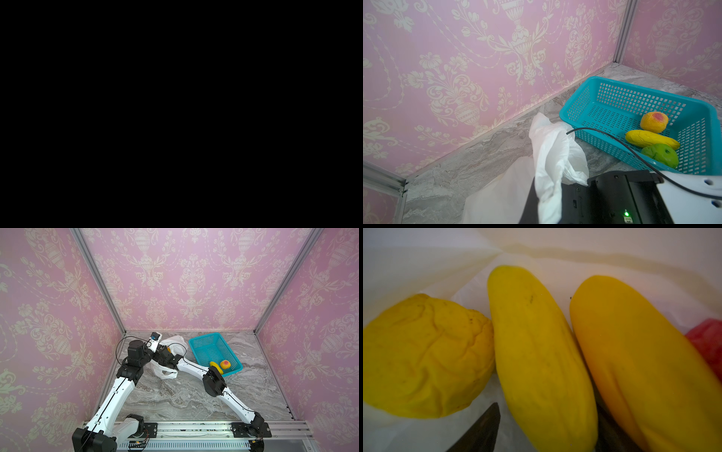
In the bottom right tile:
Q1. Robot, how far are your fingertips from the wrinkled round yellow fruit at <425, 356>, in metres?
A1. 0.080 metres

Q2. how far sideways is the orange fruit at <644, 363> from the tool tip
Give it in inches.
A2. right 2.1 inches

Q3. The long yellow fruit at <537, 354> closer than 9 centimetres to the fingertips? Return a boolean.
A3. true

